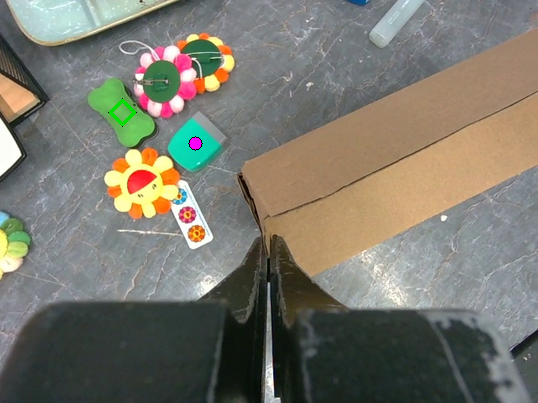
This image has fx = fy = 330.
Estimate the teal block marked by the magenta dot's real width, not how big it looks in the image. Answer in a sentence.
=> I'd put it at 5.2 cm.
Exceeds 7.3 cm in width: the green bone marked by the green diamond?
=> no
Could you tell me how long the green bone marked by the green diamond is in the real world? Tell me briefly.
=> Around 7.2 cm long.
